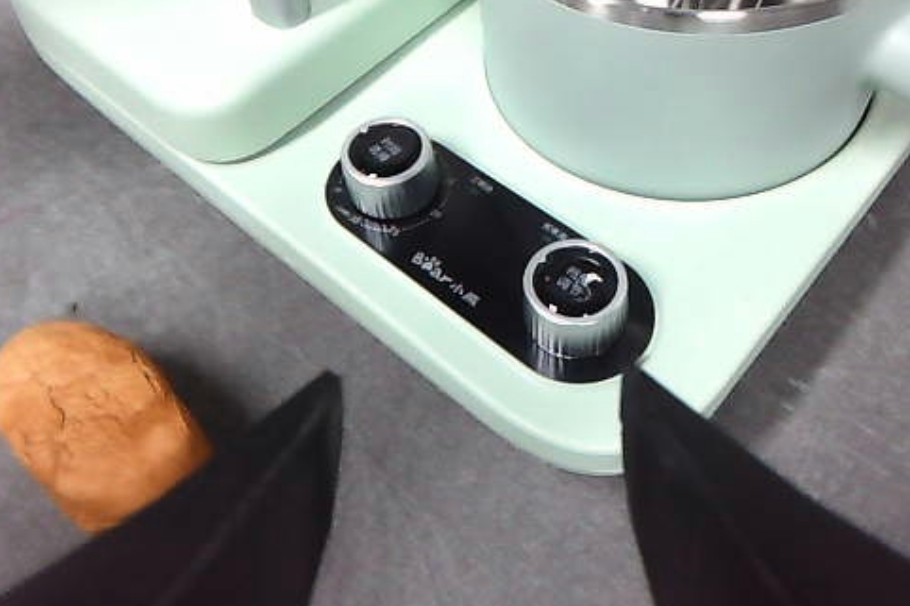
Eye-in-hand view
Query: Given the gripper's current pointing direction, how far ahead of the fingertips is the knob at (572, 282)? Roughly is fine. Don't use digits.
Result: thirteen centimetres
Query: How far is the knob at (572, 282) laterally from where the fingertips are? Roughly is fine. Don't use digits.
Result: right: three centimetres
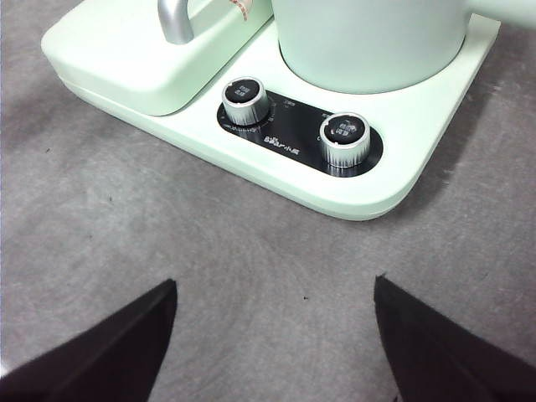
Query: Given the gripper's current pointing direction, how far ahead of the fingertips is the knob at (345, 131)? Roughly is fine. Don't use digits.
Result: fourteen centimetres
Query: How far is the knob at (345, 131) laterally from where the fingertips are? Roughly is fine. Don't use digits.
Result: right: five centimetres
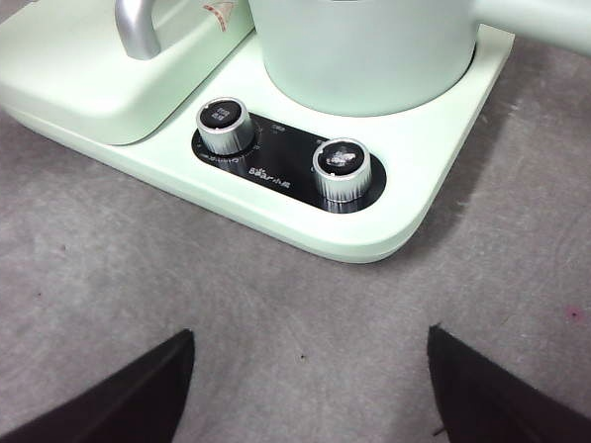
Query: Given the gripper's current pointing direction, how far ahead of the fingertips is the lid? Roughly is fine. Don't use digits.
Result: twenty-two centimetres
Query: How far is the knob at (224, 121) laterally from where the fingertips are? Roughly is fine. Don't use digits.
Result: left: five centimetres
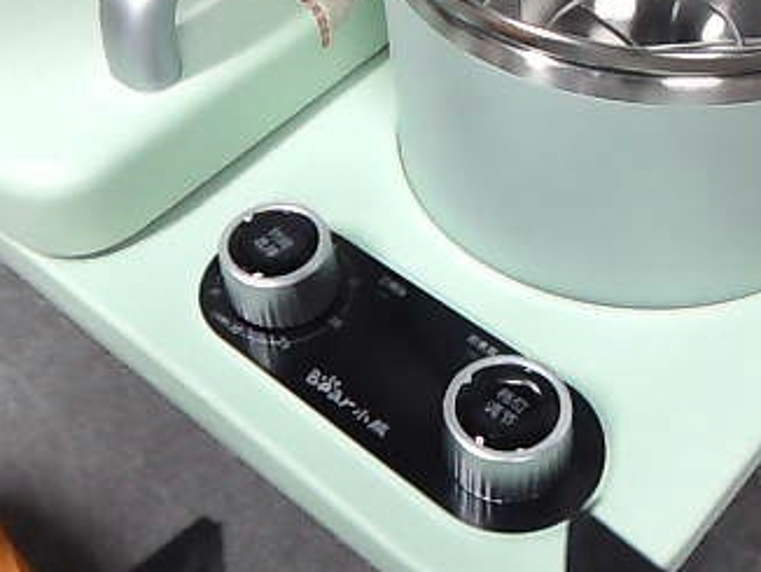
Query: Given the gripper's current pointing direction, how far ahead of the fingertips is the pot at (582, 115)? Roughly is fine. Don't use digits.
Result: fifteen centimetres
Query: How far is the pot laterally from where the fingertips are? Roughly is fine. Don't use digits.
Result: right: five centimetres
